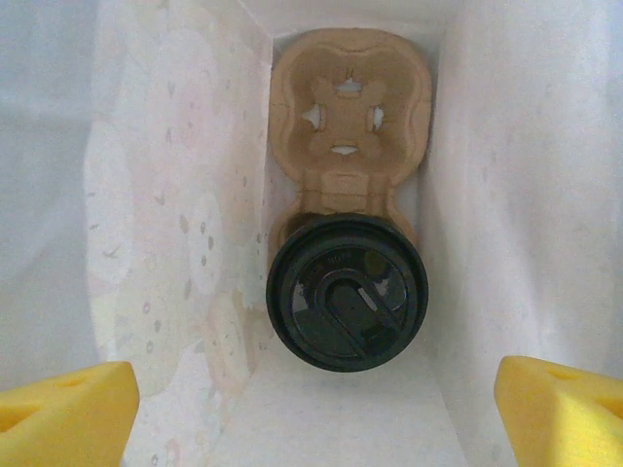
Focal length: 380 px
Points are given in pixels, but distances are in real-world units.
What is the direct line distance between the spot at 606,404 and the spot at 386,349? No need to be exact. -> 14cm.
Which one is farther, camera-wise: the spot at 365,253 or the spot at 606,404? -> The spot at 365,253.
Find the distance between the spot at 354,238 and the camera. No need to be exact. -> 20cm.
